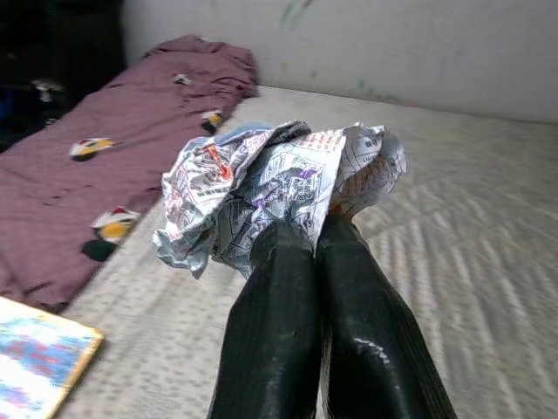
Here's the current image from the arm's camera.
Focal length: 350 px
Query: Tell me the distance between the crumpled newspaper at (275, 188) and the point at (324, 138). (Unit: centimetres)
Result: 2.2 cm
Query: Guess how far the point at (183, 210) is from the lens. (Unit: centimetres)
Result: 11.5 cm
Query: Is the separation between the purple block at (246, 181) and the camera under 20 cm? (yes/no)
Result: Not in view
